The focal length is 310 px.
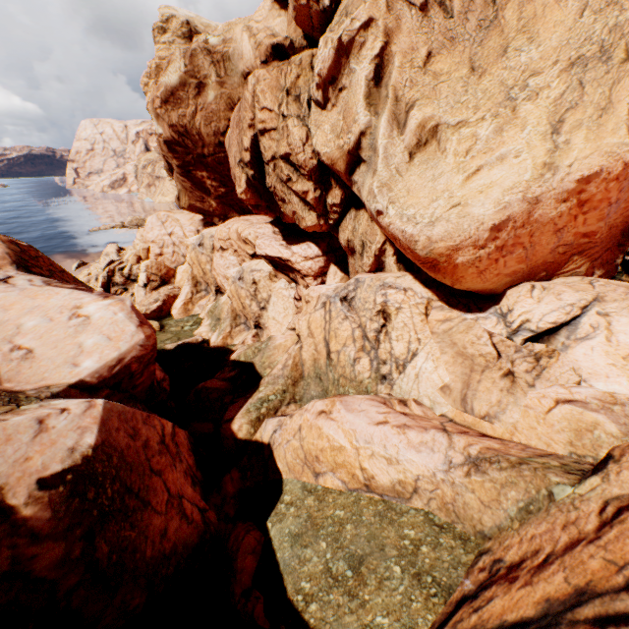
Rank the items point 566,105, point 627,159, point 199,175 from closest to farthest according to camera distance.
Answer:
point 627,159
point 566,105
point 199,175

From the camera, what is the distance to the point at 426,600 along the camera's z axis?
7297 mm

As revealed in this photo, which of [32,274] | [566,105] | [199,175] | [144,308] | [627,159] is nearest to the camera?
[627,159]

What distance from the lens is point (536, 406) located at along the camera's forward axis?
34.6 feet

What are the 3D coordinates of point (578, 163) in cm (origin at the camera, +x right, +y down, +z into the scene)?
(869, -497, 1036)

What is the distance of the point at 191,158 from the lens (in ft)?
95.1

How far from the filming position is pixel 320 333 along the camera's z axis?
16.7 meters

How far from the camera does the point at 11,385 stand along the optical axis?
9781mm

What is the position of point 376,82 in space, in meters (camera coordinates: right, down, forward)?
(2.55, -9.49, 12.84)

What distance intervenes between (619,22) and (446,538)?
61.3 feet

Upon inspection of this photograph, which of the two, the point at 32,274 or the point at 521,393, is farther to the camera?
the point at 32,274

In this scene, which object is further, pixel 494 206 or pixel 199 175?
pixel 199 175

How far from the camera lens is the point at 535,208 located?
11039 millimetres

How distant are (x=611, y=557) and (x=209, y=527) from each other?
10.6 m

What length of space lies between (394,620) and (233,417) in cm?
1060

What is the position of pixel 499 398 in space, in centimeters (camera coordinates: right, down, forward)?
(650, 295, 1104)

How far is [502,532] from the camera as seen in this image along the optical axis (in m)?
7.62

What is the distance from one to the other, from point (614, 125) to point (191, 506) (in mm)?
18788

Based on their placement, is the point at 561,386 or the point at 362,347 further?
the point at 362,347

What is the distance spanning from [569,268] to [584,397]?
20.3 feet

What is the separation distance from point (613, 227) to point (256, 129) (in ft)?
58.0

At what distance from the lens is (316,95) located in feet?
47.2

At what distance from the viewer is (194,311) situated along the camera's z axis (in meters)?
37.8
